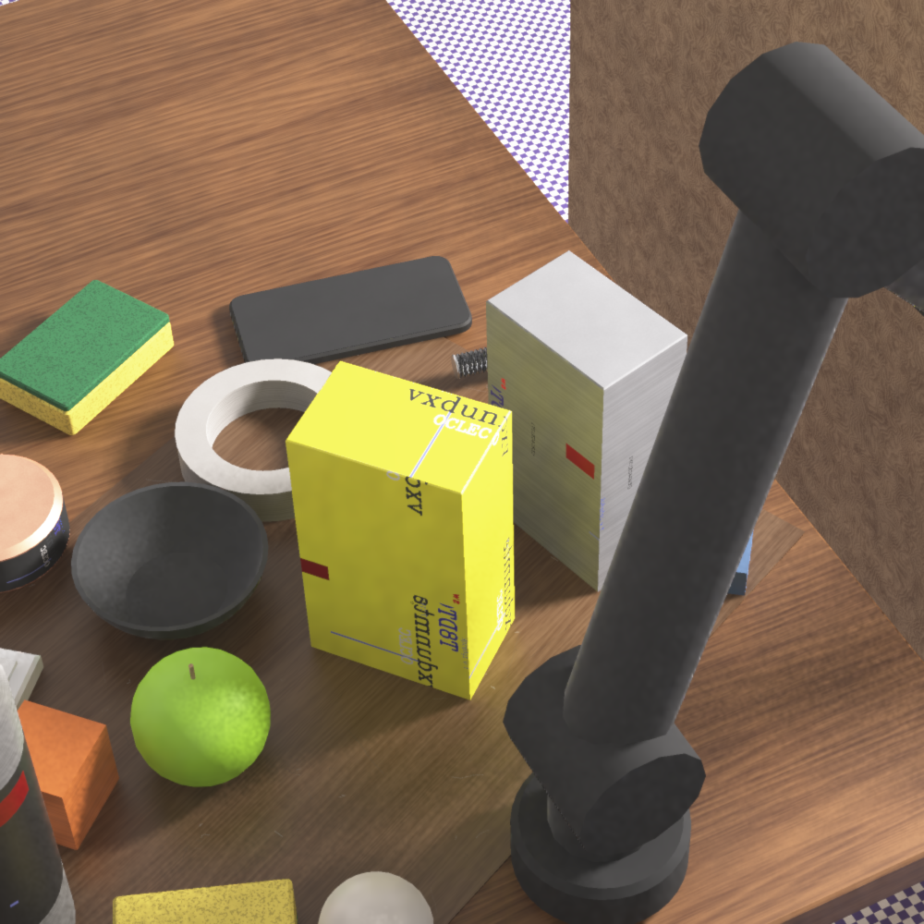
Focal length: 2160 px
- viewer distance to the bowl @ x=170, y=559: 49.2 inches.
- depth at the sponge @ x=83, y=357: 52.6 inches.
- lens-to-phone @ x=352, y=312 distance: 54.4 inches.
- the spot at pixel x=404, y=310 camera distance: 54.4 inches.
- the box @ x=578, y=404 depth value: 44.8 inches.
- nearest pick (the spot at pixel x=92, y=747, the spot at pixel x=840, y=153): The spot at pixel x=840, y=153.
